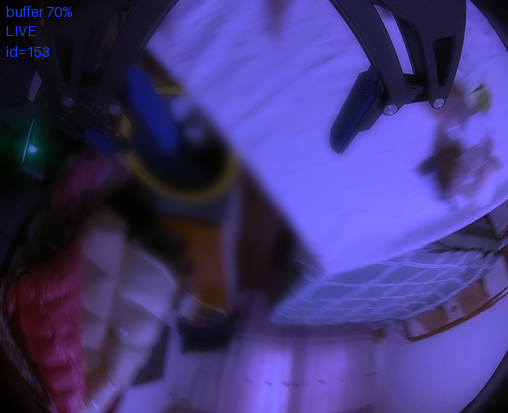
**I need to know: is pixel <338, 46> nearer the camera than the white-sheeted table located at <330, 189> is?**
yes

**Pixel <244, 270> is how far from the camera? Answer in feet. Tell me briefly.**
7.8 ft.

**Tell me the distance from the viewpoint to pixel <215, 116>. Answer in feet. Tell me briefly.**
Around 0.7 ft.

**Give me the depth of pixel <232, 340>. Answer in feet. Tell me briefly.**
7.5 ft or so.

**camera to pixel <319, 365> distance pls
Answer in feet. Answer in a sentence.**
That's 6.7 ft.

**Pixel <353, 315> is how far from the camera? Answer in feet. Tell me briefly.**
5.2 ft, roughly.

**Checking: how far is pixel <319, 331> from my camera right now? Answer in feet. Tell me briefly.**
Approximately 7.9 ft.

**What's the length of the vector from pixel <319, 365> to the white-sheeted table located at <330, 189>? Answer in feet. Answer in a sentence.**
It comes to 10.2 ft.

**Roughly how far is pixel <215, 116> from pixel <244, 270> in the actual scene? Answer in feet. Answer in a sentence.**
It comes to 7.8 ft.

